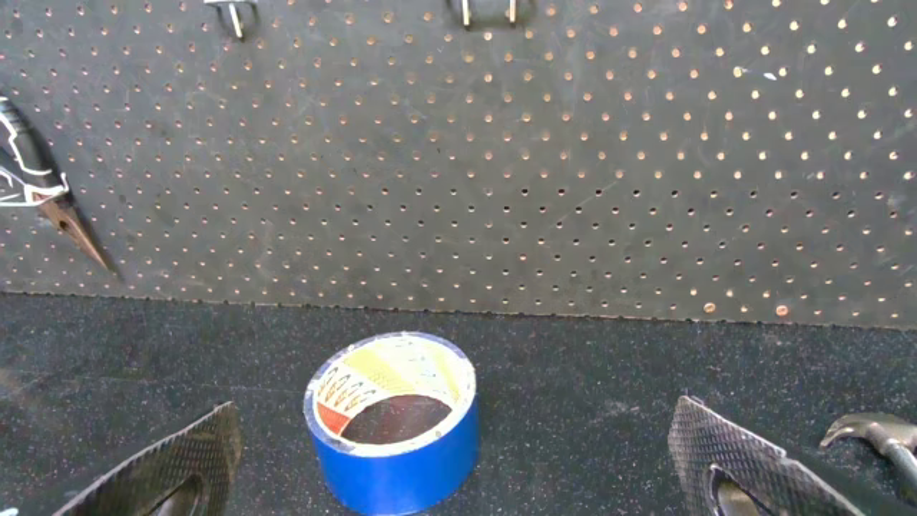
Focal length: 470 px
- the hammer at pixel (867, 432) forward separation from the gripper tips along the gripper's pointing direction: 0.112 meters
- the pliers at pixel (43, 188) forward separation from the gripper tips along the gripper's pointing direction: 0.282 meters
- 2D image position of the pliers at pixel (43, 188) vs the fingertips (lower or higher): higher
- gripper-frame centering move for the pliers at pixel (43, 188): left: 0.340 meters and down: 0.052 meters
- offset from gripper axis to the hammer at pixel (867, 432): right: 0.223 meters and down: 0.129 meters
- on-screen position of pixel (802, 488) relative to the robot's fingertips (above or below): below
